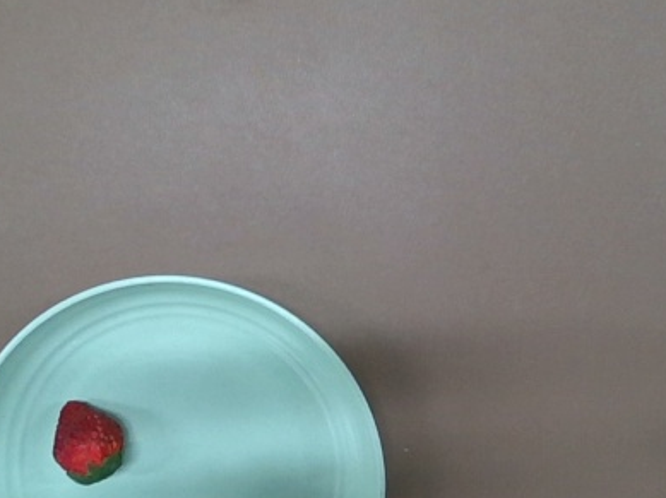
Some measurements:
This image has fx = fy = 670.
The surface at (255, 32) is 0.0 centimeters above the work surface.
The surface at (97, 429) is 2.4 centimeters above the work surface.
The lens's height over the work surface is 31.9 centimeters.
